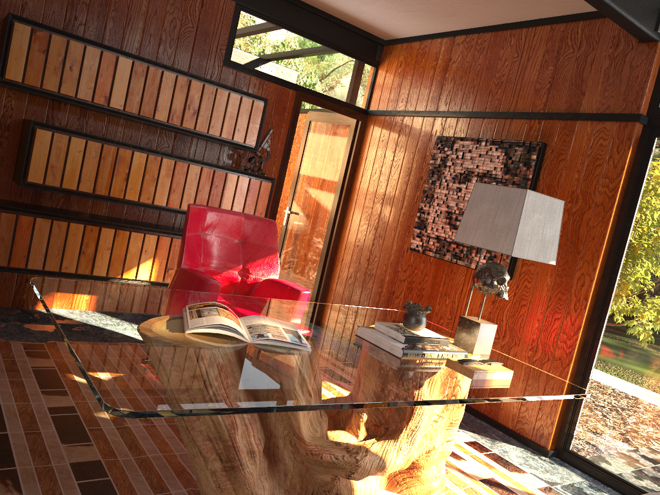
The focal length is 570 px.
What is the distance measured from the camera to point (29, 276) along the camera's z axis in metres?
3.72

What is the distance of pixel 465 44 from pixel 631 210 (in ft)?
5.88

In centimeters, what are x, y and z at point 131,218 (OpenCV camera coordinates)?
(-139, -21, 402)

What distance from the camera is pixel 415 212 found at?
437 centimetres

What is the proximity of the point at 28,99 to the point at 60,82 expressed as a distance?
0.34m

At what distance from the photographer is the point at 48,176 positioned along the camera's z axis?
338 centimetres

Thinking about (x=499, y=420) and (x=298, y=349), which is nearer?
(x=298, y=349)

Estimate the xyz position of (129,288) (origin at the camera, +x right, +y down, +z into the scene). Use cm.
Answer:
(-78, 16, 223)

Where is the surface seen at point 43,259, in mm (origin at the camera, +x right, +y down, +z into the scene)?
(-1732, 72, 3455)

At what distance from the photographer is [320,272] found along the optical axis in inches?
203

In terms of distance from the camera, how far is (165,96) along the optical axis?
12.0 ft

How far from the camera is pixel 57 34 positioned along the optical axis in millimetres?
3281

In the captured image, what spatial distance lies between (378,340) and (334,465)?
1.59ft

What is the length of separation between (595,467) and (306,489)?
1794 mm

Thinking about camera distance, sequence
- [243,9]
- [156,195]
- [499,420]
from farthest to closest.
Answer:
[243,9], [156,195], [499,420]

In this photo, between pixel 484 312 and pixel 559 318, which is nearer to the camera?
pixel 559 318

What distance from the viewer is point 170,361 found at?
1529mm

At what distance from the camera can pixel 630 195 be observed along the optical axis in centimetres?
314

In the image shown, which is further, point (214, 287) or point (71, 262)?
point (71, 262)

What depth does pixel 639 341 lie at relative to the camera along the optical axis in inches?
119

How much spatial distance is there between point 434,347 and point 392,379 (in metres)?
0.47

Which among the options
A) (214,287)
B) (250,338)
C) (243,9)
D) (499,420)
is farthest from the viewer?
(243,9)

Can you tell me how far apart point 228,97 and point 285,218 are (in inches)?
70.1
